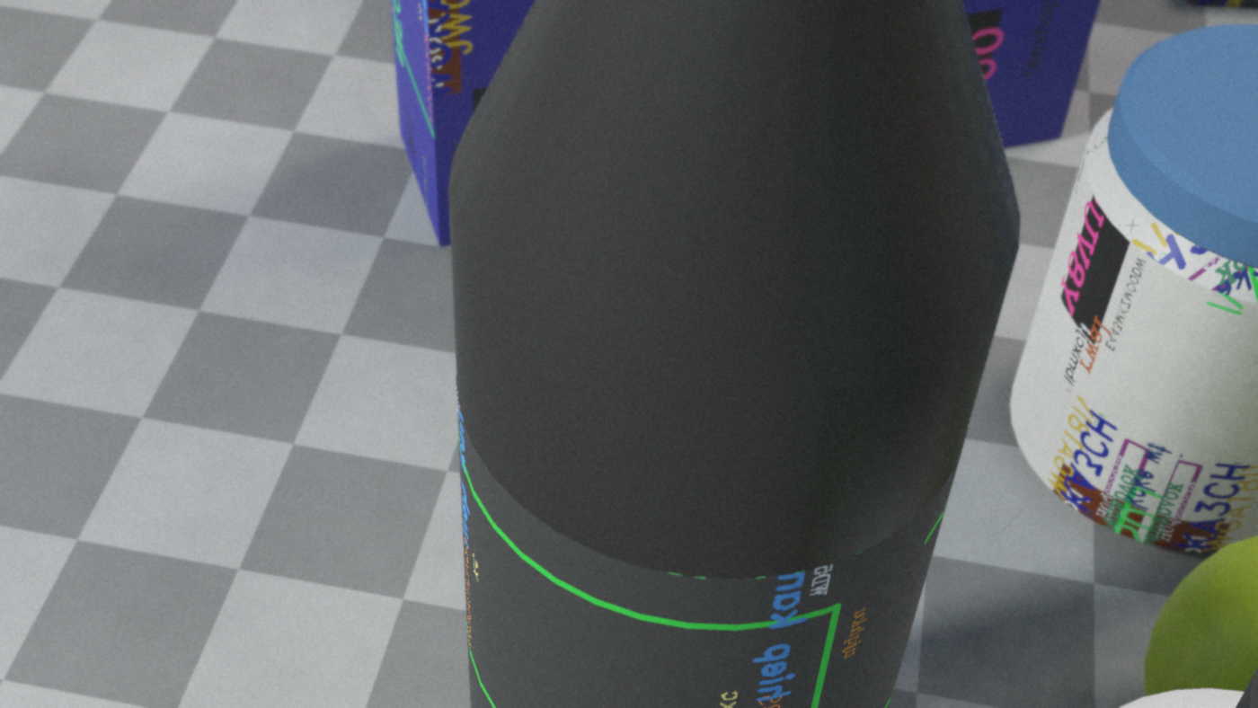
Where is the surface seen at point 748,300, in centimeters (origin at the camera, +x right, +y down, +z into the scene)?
(1.4, -0.6, 19.2)

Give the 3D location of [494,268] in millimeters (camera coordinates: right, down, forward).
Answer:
(-17, -11, 206)

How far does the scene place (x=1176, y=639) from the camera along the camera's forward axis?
347 mm

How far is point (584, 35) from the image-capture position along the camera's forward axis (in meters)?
0.191

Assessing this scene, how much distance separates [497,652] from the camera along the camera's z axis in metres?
0.264

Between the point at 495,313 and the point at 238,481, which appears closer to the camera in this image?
the point at 495,313

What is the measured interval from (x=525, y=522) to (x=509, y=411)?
20mm

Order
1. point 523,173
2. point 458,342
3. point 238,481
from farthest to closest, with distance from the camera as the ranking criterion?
point 238,481 → point 458,342 → point 523,173

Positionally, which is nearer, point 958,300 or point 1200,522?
point 958,300

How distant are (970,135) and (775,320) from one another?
3.3 cm

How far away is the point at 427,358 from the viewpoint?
45.6 centimetres

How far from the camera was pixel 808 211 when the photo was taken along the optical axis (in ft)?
0.619

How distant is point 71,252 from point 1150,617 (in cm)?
31.0

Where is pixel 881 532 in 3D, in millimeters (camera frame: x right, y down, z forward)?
(34, 24, 226)

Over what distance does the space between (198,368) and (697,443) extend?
275mm

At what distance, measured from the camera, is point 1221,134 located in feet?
1.187

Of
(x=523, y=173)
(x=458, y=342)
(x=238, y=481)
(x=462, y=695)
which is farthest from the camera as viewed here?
(x=238, y=481)

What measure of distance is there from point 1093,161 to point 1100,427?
0.210ft

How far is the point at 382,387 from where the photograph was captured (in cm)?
44.7

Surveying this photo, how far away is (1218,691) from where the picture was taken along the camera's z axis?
0.883ft

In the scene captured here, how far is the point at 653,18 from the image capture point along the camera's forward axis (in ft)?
0.602
